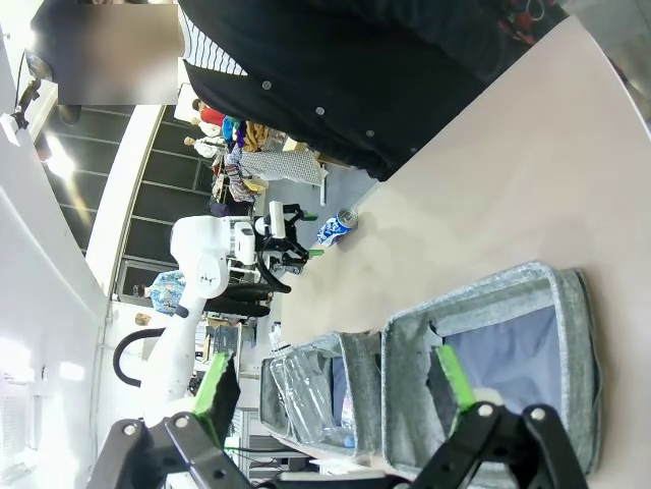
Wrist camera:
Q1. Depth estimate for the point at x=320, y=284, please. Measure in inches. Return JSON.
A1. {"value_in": 39.4}

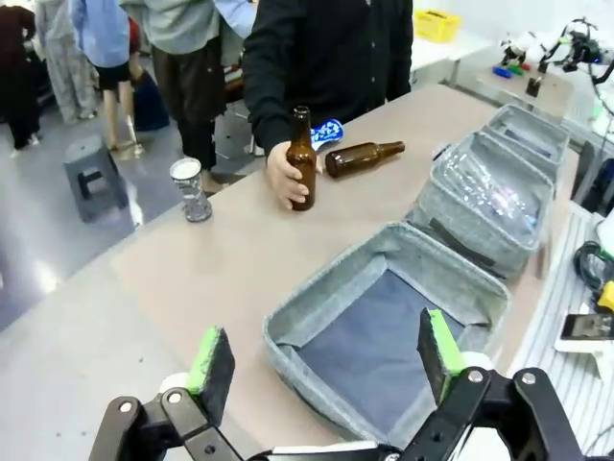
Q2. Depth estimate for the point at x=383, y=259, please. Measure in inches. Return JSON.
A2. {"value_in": 21.5}

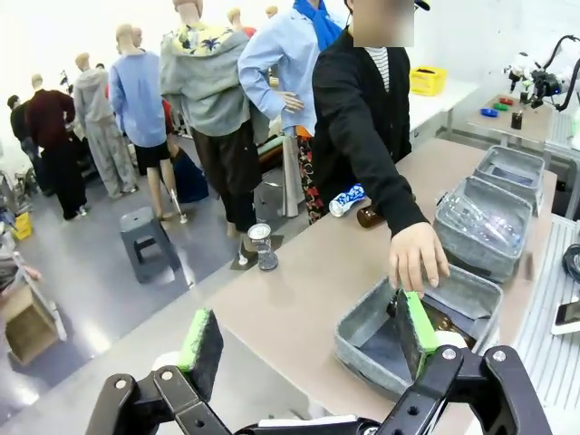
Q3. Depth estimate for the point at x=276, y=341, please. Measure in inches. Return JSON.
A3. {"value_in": 24.3}

